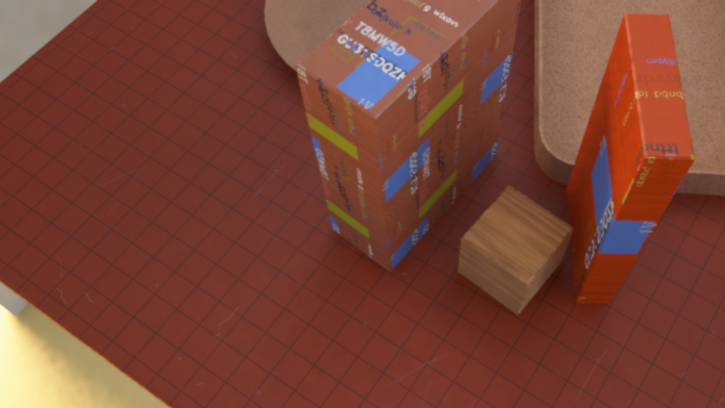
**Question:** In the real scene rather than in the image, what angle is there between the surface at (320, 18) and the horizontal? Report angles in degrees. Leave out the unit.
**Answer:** 0

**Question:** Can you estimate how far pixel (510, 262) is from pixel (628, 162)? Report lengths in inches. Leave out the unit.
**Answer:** 3.3

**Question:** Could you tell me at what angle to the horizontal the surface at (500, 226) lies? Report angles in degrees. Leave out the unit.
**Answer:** 0

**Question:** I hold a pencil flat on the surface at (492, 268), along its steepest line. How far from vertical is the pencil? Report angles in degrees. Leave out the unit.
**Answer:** 0

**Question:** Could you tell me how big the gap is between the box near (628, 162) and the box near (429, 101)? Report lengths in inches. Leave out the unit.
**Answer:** 1.7

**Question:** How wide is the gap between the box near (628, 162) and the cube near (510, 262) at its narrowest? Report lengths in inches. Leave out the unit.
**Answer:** 0.2

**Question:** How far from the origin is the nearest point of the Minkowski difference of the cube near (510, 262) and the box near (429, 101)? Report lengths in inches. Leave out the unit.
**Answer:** 1.1

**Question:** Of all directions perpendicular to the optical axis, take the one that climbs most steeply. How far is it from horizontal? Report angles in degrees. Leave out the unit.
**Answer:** 31

